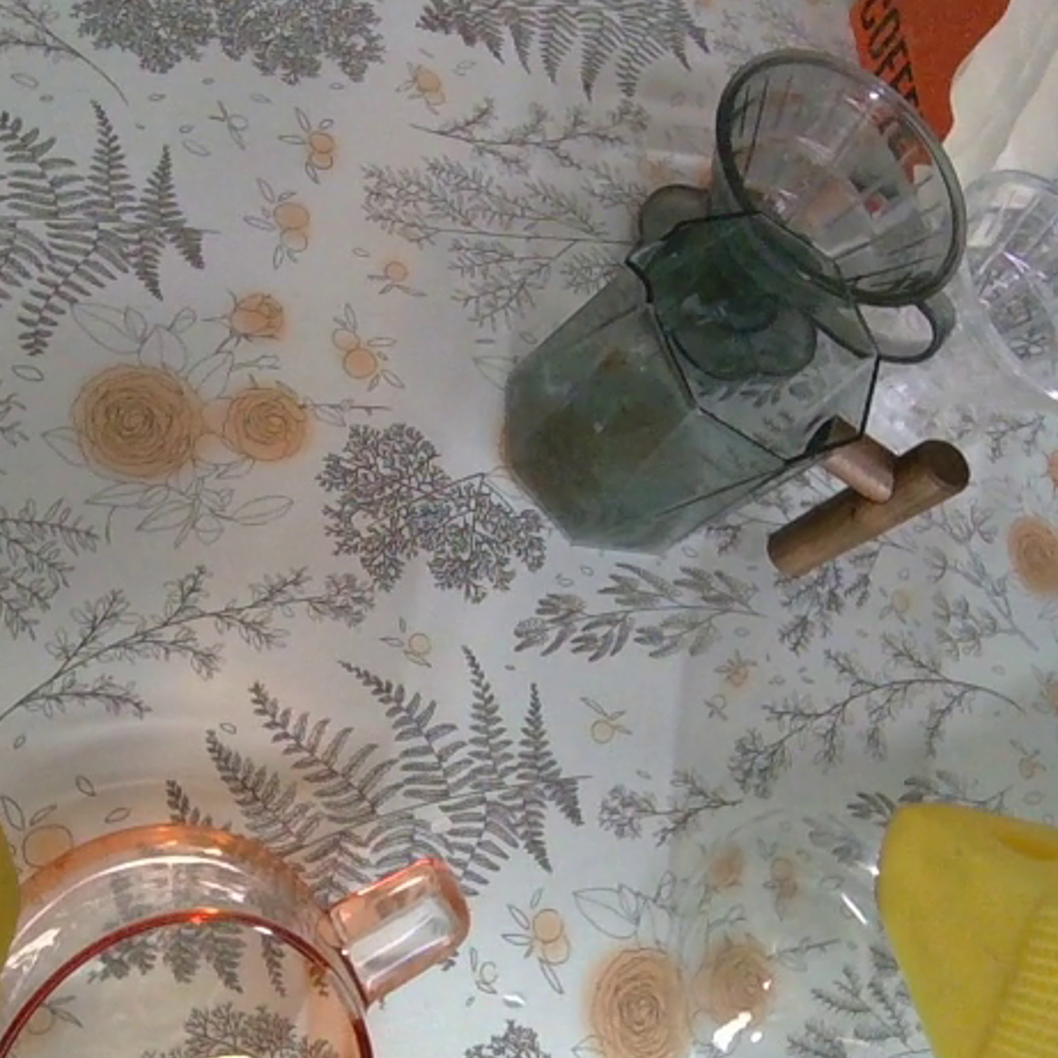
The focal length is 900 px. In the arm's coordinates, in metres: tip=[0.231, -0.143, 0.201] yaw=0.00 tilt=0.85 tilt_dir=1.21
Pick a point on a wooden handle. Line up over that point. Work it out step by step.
Wooden handle: at (932, 471)
Spot straight below the gripper: (214, 839)
Error right in the picture ≈ 0.201 m
Error up in the picture ≈ 0.105 m
Picture right, in the arm's axes = (cos(yaw), sin(yaw)) = (cos(0.00), sin(0.00)) = (1.000, 0.000)
Picture up, in the arm's axes = (-sin(yaw), cos(yaw)) = (0.000, 1.000)
Move = error right × picture right + error up × picture up = 0.201 × (1.000, 0.000) + 0.105 × (0.000, 1.000) = (0.201, 0.105) m
Goal = tip + move = (0.231, -0.143) + (0.201, 0.105) = (0.432, -0.038) m
Distance to move = √(0.201² + 0.105²) = 0.227 m
Lined up before moving (within 0.02 m)? 0.227 ≥ 0.02, so no
